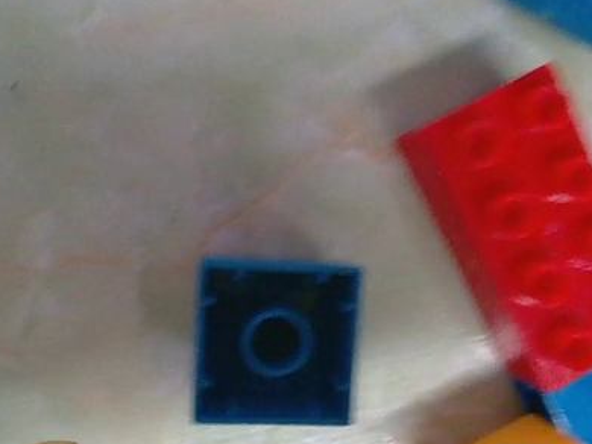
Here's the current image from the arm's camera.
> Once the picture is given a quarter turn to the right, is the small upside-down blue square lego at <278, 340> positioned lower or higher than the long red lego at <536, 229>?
Higher
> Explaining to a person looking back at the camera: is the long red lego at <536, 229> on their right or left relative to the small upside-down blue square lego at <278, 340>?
Left
